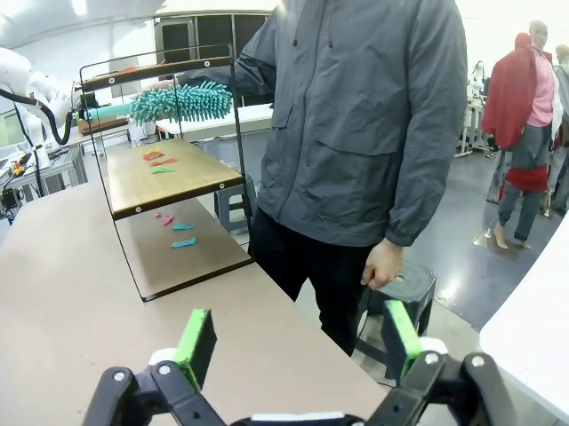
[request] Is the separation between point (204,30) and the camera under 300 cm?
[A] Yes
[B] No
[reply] [B]
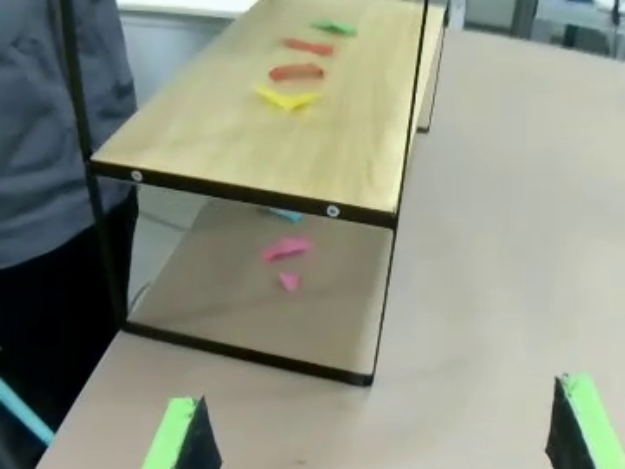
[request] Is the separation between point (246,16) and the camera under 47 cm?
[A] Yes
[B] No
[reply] [B]
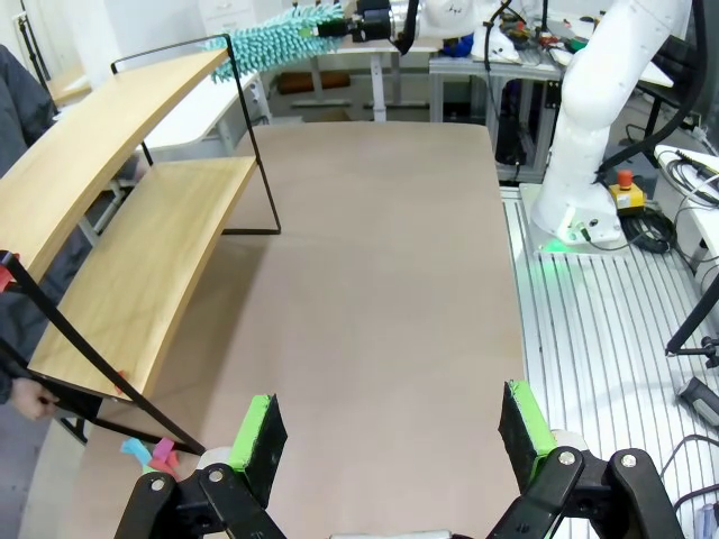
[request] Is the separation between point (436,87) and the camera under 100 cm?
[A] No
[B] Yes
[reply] [A]
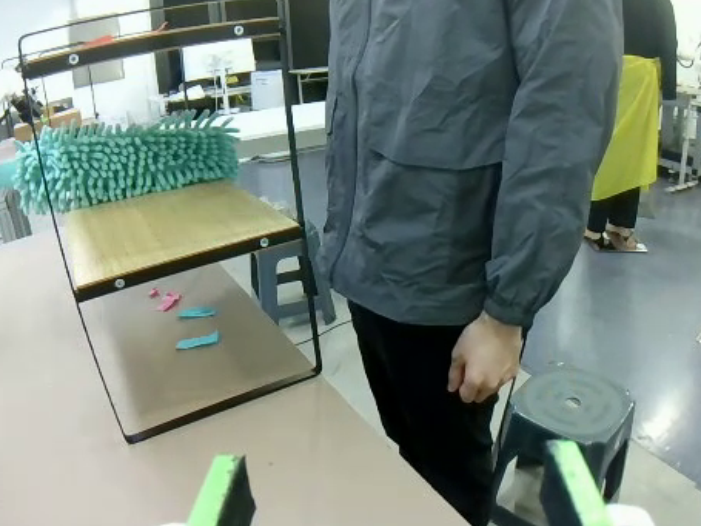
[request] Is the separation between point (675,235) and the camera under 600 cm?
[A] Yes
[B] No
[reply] [A]
